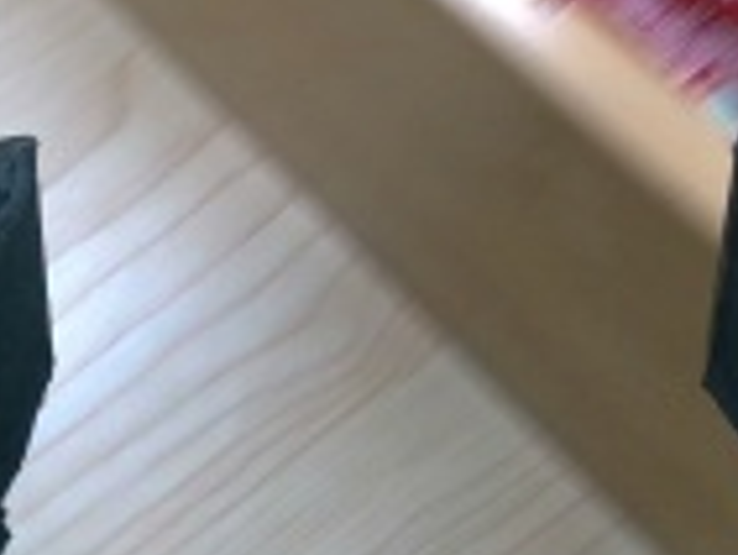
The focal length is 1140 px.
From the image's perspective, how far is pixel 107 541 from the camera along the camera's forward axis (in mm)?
176

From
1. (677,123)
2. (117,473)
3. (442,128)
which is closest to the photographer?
(677,123)

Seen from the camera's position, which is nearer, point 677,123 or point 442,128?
point 677,123

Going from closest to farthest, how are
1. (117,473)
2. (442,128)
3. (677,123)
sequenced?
(677,123)
(442,128)
(117,473)

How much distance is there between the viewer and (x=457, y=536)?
0.18 meters

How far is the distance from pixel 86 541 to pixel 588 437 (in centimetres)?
8.0

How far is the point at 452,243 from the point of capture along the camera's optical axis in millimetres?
176

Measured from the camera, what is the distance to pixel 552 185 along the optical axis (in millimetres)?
147

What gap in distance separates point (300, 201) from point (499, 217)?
57mm

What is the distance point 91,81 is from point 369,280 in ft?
0.22

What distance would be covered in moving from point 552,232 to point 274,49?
0.06 meters

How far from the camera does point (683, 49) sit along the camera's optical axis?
0.16 metres

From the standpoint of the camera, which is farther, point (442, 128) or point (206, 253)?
point (206, 253)

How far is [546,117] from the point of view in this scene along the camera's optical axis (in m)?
0.14

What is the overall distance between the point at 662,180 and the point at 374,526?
79 millimetres

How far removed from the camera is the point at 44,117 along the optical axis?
0.21 meters

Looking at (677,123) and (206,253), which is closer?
(677,123)

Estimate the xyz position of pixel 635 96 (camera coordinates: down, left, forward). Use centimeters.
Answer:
(-2.1, -3.1, 13.5)

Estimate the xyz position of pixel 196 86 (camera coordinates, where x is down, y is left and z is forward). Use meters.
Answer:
(-0.037, 0.033, 0.217)

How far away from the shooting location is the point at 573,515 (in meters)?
0.19

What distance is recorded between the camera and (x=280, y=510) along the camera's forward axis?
0.595 ft

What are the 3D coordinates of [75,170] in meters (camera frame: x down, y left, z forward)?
(-0.020, 0.054, 0.207)

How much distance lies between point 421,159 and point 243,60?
0.04 metres
